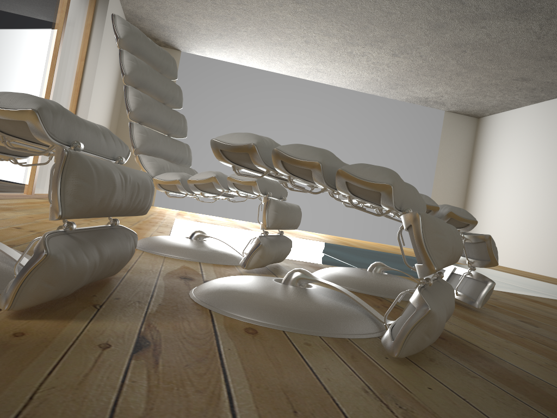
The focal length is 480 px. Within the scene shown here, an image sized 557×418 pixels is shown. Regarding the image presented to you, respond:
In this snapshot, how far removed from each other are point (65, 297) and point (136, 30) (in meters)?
1.49

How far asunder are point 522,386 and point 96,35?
541 centimetres

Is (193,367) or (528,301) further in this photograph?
(528,301)

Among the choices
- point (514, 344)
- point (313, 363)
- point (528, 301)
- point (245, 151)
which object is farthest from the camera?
point (528, 301)

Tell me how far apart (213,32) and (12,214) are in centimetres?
451

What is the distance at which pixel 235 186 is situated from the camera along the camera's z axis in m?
1.91

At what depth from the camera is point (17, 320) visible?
2.66ft

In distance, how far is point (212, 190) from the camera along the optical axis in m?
2.00

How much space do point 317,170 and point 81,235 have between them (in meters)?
0.51

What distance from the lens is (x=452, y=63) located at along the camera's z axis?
6064 millimetres

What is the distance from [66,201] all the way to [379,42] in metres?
5.53

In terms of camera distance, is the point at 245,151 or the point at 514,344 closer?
the point at 245,151

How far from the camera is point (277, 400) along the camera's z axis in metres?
0.66

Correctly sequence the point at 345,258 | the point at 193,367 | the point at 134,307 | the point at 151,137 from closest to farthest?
the point at 193,367, the point at 134,307, the point at 151,137, the point at 345,258

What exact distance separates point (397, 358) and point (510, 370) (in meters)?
0.27

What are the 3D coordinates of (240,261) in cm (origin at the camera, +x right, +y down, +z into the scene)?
(-16, 29, 207)

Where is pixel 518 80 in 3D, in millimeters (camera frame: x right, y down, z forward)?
(3121, -1484, 6266)

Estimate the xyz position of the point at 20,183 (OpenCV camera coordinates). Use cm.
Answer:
(-210, -9, 393)

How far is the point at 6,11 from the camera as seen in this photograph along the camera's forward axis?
122 inches

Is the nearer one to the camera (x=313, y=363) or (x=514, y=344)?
(x=313, y=363)

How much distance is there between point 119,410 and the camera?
0.55 metres

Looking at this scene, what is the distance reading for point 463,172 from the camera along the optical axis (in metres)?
8.44

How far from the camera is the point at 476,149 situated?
8.39 m
